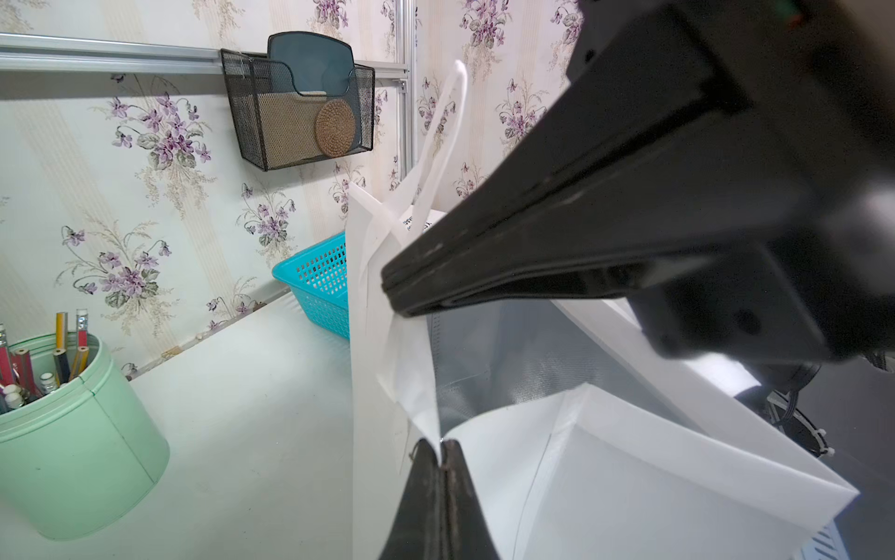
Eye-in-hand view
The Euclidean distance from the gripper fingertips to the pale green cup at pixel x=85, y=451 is 0.378 meters.
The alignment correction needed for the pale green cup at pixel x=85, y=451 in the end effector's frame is 0.317 meters to the left and 0.168 meters down.
